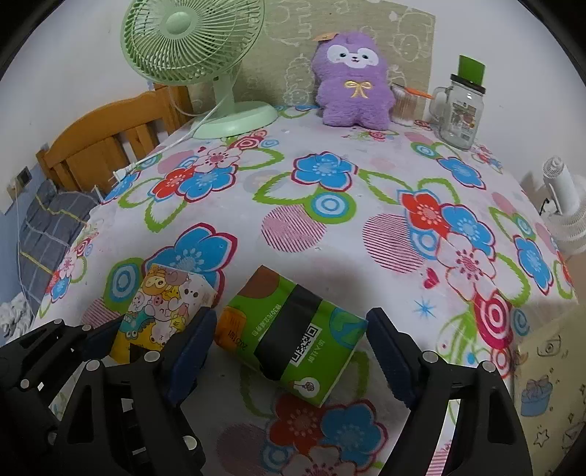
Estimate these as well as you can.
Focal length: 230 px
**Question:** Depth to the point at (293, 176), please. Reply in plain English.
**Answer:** Approximately 241 mm.

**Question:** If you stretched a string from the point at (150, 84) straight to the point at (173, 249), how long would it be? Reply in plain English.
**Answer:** Straight line: 540 mm.

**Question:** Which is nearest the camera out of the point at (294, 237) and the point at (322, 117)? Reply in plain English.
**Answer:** I'd say the point at (294, 237).

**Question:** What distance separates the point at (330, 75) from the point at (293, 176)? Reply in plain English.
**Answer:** 232 mm or so.

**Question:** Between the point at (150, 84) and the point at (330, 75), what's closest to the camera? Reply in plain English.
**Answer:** Should be the point at (330, 75).

